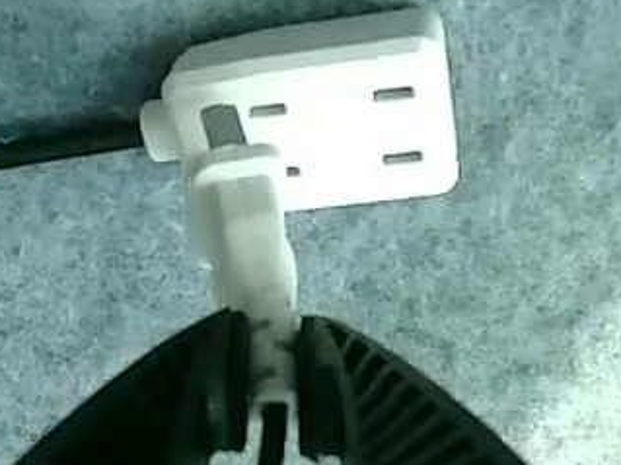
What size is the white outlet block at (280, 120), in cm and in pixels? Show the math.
Real size ≈ 5.6 cm
Opposite edges: (144, 139), (450, 98)
Size in the image = √((450 − 144)² + (139 − 98)²) = 309 px
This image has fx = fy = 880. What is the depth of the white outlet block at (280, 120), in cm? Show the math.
Depth = focal length × real size / size in the image = 880 × 5.6 / 309 = 15.9 cm
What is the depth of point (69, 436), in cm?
9.6
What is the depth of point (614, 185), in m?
0.171
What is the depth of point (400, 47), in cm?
14.5
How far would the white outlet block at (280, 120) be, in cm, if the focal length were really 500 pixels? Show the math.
Depth = focal length × real size / size in the image = 500 × 5.6 / 309 = 9.1 cm
